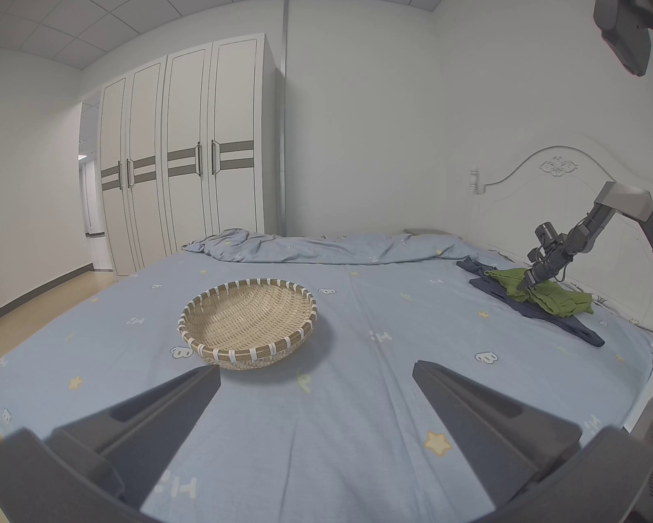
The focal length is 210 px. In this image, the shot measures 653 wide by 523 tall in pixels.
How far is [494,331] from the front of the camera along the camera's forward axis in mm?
424

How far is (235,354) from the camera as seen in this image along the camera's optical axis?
25.6cm

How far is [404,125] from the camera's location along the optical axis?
166.4 cm

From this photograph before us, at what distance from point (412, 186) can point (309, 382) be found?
1.954 meters

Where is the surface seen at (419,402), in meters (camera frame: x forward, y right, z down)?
(0.268, 0.144, 0.211)

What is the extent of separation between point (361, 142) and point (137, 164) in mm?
1860

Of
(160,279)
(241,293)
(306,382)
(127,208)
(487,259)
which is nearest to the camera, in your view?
(306,382)

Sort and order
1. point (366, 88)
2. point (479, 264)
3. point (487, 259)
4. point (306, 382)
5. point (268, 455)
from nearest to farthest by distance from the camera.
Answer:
point (268, 455) < point (306, 382) < point (479, 264) < point (487, 259) < point (366, 88)

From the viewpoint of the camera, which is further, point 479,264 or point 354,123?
point 354,123

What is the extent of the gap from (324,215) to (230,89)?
125.7 cm

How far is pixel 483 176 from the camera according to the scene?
1.238 meters

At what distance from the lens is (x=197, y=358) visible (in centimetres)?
33.4

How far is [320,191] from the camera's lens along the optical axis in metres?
1.826

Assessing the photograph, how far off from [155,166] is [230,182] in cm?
64.6

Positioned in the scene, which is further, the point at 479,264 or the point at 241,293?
the point at 479,264

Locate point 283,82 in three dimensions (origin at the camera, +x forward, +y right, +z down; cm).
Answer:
(150.1, -36.4, -157.7)

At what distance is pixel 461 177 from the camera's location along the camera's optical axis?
1.511m

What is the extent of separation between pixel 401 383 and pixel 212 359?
0.296 m

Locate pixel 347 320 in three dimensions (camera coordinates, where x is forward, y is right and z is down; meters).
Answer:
(0.489, 0.051, 0.139)

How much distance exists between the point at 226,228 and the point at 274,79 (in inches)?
51.03

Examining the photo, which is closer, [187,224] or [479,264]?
[479,264]

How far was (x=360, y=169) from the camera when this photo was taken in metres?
1.782

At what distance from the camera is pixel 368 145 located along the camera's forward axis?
1719 millimetres
